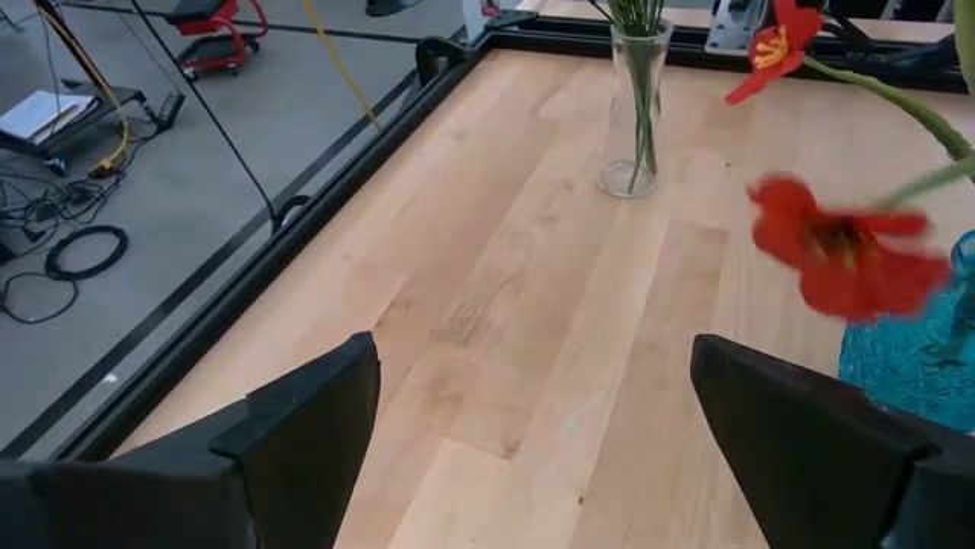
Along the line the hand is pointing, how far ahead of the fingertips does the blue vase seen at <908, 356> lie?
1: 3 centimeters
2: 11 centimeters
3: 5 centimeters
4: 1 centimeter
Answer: 2: 11 centimeters
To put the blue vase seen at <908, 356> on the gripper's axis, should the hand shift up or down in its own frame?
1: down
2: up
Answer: 1: down
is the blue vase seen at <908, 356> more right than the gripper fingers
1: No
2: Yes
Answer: 2: Yes
